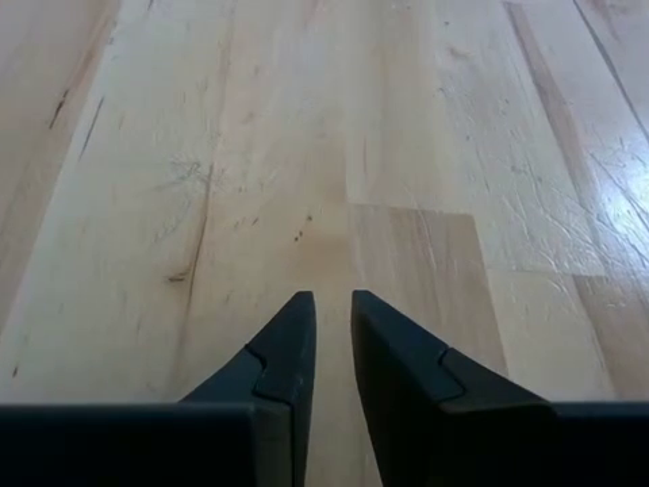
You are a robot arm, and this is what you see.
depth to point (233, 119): 15.4 cm
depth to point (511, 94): 19.0 cm
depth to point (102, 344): 10.8 cm
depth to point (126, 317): 11.2 cm
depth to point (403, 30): 19.9 cm
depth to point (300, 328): 8.4 cm
